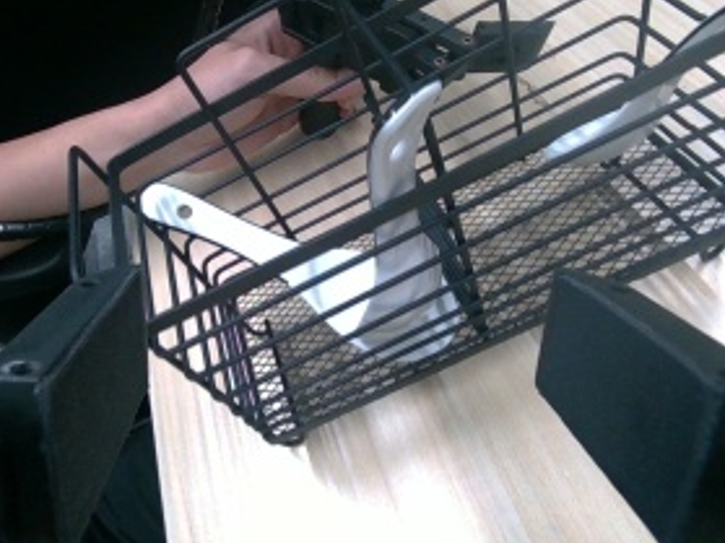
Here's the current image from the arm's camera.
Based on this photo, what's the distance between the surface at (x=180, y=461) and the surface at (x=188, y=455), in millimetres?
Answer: 5 millimetres or so.
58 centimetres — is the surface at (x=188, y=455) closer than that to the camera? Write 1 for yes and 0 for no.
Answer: 1
